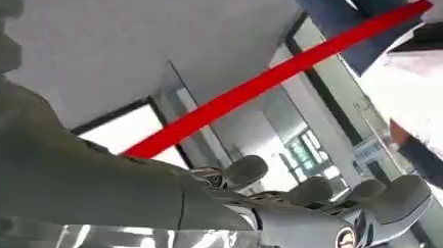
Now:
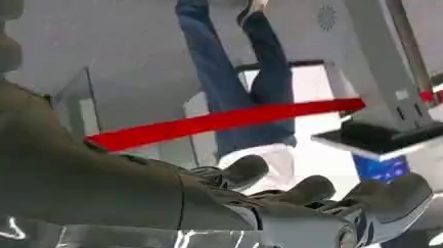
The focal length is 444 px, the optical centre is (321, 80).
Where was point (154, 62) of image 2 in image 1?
[226, 35]
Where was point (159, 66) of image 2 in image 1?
[232, 38]
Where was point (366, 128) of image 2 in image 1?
[439, 26]
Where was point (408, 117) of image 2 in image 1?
out of view
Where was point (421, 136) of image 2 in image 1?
out of view
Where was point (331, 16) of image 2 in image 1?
out of view
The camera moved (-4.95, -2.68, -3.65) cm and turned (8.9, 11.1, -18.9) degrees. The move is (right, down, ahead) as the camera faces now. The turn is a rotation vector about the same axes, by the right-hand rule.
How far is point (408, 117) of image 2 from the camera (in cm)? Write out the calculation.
Match in image 1: out of view, so can't triangulate
Depth by eye ≈ 147.6 cm
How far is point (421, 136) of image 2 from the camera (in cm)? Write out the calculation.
Match in image 1: out of view, so can't triangulate
Depth by eye ≈ 145.9 cm
